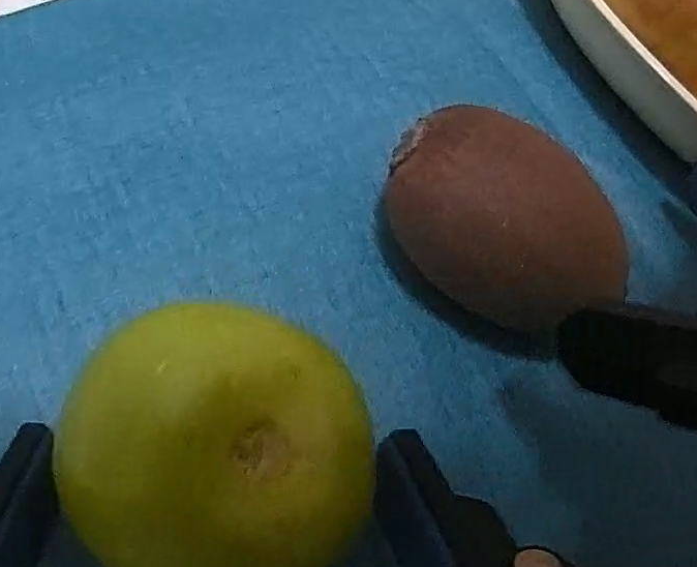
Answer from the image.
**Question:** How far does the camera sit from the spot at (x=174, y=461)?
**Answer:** 3.1 in

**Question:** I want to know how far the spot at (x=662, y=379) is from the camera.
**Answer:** 3.9 in

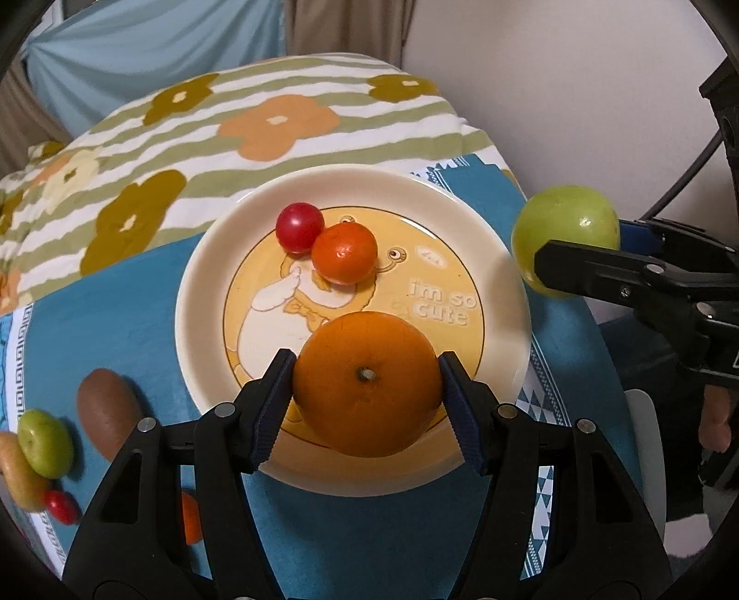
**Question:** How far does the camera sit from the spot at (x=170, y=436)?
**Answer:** 2.3 in

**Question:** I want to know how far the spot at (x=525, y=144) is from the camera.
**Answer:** 26.0 in

